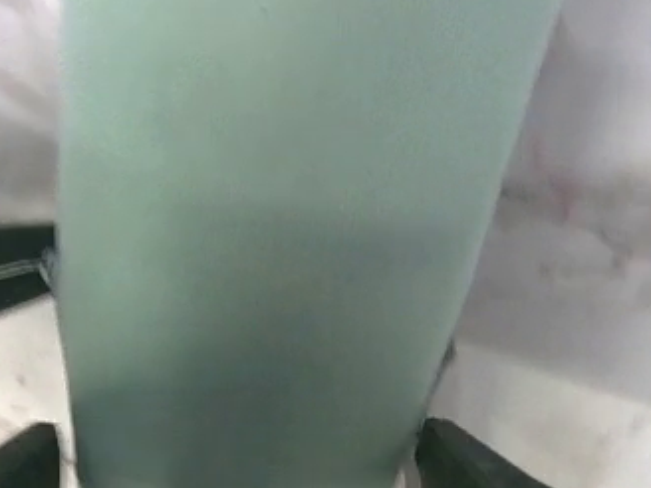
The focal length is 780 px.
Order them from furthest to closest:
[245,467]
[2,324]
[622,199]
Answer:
[2,324], [622,199], [245,467]

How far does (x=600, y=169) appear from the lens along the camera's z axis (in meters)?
0.146

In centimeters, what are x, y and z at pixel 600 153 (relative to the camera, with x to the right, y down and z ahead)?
(4.9, -1.6, 14.4)

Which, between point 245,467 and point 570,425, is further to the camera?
point 570,425

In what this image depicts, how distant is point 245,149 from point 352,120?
15mm

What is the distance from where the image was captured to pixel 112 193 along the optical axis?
11.0 cm

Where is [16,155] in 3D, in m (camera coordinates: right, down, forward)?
(-0.078, -0.022, 0.195)

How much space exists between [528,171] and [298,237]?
61 mm

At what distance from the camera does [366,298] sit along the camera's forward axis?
11.3 cm

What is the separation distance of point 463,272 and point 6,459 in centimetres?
7.7

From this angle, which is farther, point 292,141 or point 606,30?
point 606,30

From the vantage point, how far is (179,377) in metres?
0.117

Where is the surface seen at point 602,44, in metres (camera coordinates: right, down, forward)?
(0.046, -0.033, 0.137)

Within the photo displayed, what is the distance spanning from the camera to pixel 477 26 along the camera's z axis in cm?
10.4

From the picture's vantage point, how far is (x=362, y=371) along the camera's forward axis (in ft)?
0.388

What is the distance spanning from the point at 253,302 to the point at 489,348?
75mm

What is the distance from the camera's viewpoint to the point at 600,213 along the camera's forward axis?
0.488 ft

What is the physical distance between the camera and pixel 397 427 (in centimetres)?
12.8

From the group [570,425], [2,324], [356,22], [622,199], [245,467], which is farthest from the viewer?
[2,324]

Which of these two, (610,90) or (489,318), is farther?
(489,318)

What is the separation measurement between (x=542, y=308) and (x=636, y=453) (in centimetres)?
3.9

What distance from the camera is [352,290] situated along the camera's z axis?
0.112 m

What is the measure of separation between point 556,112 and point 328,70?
2.27 inches
